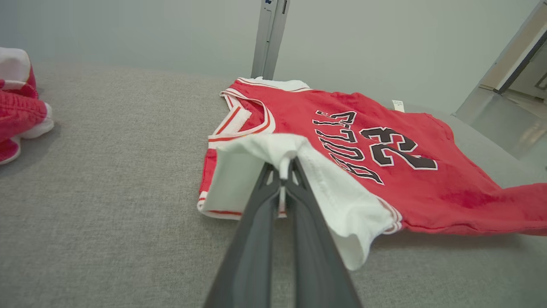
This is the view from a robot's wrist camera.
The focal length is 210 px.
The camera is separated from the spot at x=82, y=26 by 52.9 centimeters.
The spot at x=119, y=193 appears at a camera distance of 17.0 centimeters.
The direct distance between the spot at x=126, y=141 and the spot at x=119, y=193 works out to 6.4 centimeters.
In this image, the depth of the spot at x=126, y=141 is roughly 21.1 centimeters.
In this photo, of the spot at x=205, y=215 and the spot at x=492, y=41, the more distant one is the spot at x=492, y=41.
